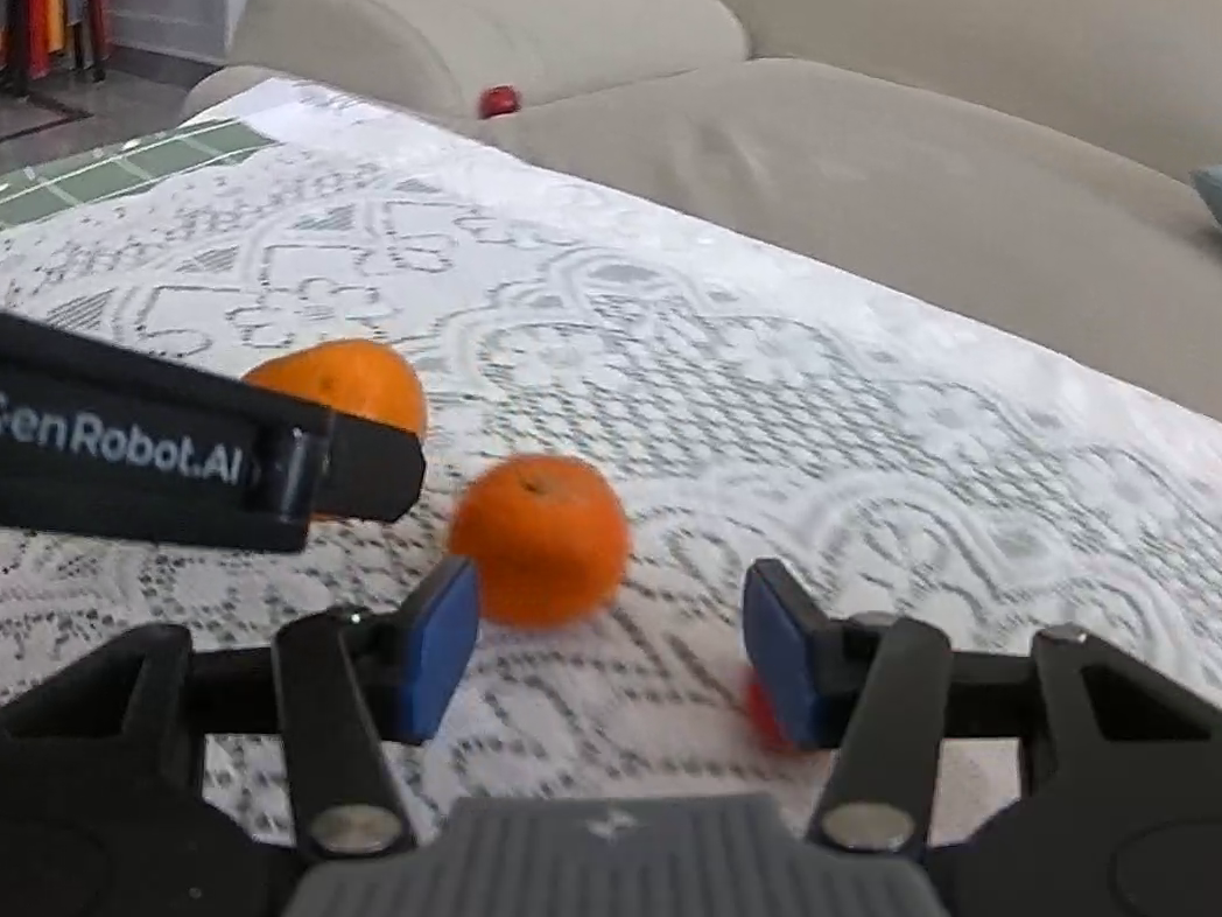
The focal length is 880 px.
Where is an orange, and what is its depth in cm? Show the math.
Location: (543, 533)
Opposite edges: (500, 463), (584, 616)
Apparent span = √((584 − 500)² + (616 − 463)²) = 175 px
True span ≈ 4.1 cm
Depth = focal length × true span ÷ apparent span = 880 × 4.1 ÷ 175 = 20.6 cm
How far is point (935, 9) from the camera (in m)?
1.01
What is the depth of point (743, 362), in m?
0.34
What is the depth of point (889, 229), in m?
0.51
